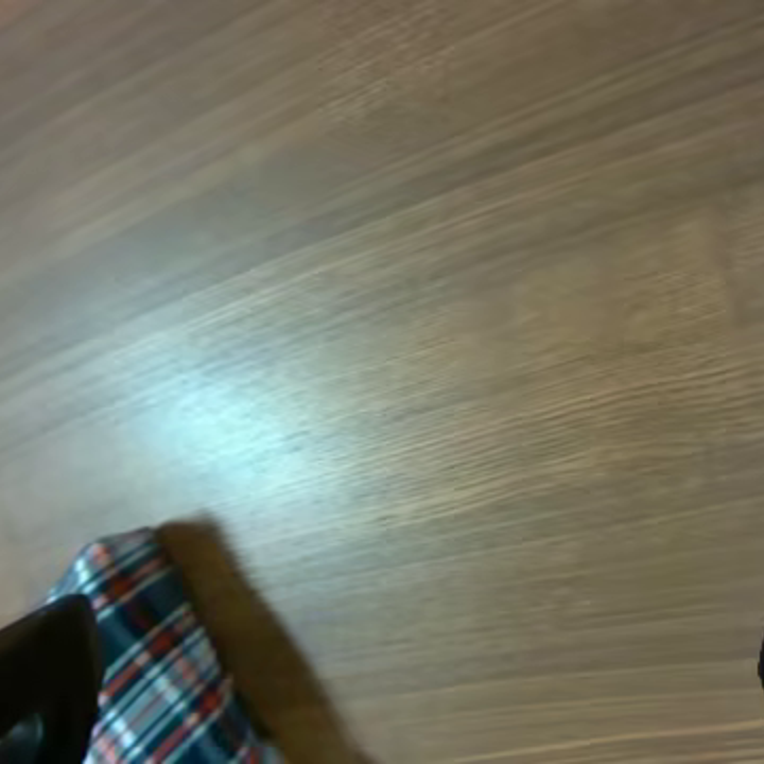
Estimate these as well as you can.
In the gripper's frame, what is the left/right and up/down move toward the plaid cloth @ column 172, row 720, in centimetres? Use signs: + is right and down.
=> -13.8, 22.6
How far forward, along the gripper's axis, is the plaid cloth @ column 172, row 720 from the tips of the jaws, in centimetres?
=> 16.7
